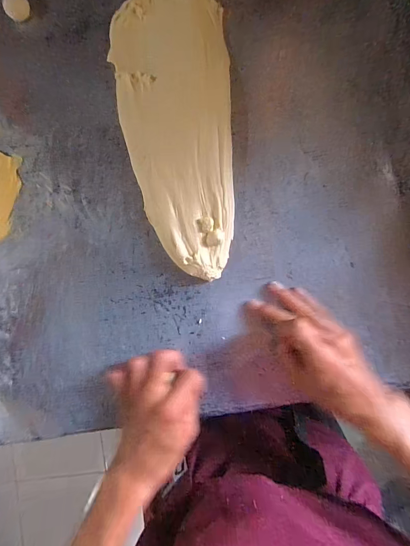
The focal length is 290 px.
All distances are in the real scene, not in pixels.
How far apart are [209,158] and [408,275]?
0.882 ft

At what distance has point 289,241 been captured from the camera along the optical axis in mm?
361

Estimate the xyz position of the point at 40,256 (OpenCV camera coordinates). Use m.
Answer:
(-0.211, -0.022, 0.353)

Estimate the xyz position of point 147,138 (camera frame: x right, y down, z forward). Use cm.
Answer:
(-7.0, -16.3, 32.7)

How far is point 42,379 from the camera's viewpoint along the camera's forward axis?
1.178 ft

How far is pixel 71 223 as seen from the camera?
0.348 m

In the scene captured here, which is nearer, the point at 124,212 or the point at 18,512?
the point at 124,212

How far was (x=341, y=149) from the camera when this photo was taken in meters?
0.351

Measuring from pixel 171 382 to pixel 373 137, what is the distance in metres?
0.365

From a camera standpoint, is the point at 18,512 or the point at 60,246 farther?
the point at 18,512

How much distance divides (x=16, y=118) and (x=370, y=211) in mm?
454

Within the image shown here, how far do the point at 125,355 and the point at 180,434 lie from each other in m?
0.101

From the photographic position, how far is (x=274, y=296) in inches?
13.92

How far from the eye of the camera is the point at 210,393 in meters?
0.370

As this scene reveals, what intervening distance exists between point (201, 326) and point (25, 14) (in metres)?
0.459

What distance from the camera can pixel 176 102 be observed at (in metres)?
0.320

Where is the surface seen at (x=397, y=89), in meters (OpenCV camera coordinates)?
(0.226, -0.220, 0.348)

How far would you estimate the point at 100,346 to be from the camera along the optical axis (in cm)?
36.1

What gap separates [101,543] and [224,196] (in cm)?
34.9

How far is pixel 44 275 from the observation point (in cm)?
35.5
